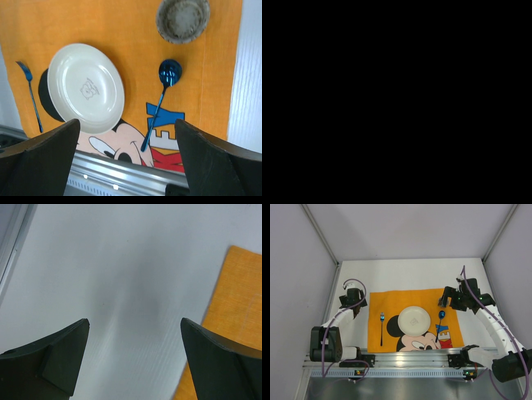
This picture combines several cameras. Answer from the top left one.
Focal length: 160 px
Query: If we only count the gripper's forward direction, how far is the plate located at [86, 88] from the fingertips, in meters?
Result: about 0.17 m
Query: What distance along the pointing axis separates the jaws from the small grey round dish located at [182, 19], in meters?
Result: about 0.17 m
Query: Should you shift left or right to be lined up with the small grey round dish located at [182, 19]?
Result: right
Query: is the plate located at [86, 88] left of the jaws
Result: yes
